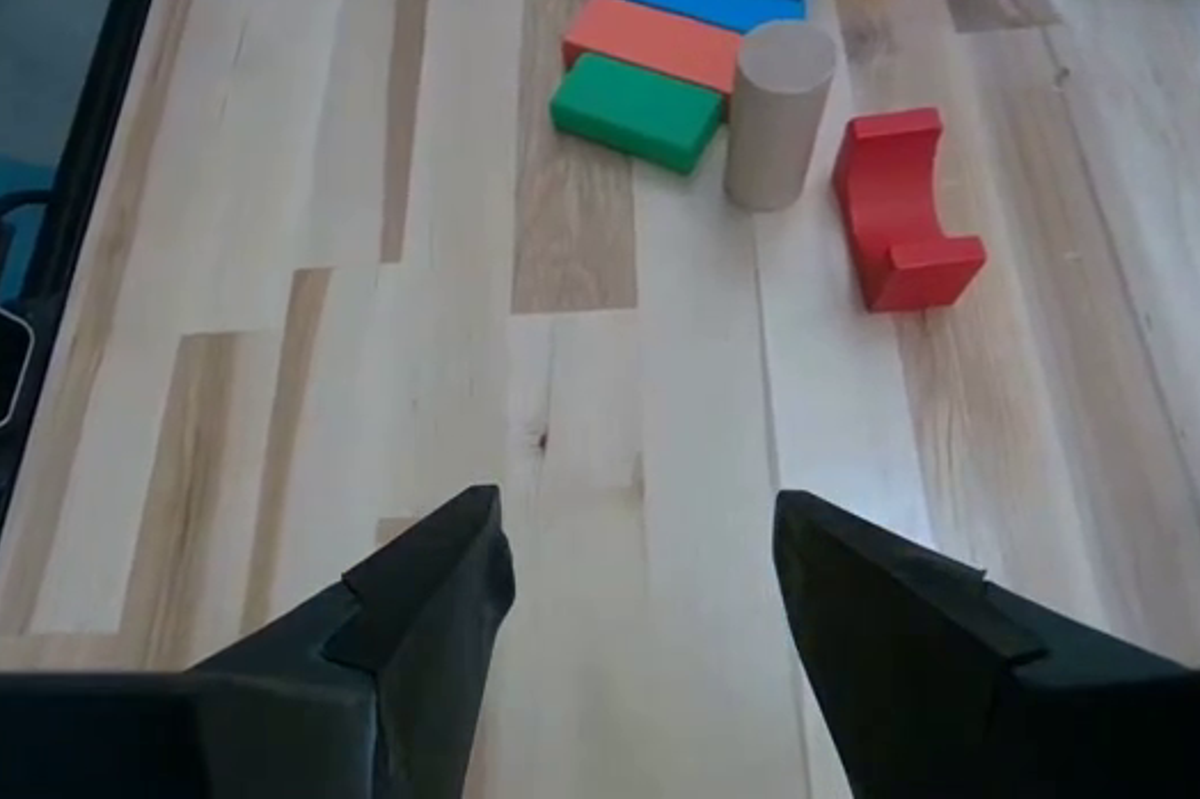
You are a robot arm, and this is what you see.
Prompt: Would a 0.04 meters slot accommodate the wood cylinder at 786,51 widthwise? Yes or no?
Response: Yes

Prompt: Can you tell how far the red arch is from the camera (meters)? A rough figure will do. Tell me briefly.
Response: Depth: 0.23 meters.

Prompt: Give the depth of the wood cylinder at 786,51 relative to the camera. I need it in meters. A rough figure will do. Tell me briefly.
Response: Around 0.23 meters.

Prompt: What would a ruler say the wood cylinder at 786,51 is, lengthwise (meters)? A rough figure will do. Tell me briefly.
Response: About 0.06 meters.

